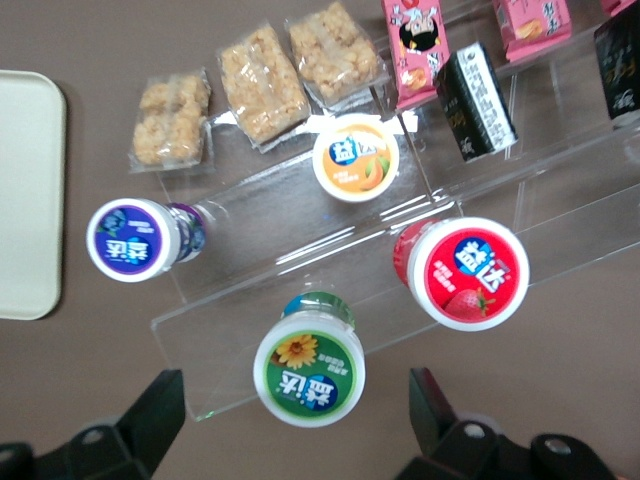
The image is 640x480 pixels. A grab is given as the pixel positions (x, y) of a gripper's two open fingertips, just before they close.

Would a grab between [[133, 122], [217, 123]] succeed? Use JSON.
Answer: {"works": true}

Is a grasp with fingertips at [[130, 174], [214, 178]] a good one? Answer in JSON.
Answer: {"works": false, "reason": "off_balance"}

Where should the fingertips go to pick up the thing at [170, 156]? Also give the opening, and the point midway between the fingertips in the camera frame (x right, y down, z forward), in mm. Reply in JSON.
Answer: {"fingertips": [[133, 117], [215, 133]], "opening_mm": 85, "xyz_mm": [-151, -116, 385]}

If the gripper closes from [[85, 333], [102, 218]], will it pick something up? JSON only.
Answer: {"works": false, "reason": "slips"}

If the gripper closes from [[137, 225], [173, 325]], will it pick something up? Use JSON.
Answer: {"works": false, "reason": "finger_hits_object"}

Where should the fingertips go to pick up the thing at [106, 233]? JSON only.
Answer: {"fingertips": [[143, 185], [158, 289]]}

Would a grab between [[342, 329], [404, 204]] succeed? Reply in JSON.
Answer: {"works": false, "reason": "slips"}

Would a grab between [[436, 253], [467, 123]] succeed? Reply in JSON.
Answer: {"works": false, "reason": "finger_hits_object"}

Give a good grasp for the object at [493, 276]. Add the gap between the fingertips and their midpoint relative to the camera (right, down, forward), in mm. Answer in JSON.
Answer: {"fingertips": [[422, 329], [480, 201]], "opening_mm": 76, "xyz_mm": [69, 14, 209]}

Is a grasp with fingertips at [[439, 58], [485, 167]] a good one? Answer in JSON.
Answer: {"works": true}

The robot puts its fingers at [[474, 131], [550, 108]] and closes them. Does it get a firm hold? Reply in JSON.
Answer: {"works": false, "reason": "finger_hits_object"}

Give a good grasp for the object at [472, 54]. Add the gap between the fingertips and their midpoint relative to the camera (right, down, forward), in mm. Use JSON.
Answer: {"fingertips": [[438, 59], [502, 157]], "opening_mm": 89, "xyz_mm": [111, -100, 290]}

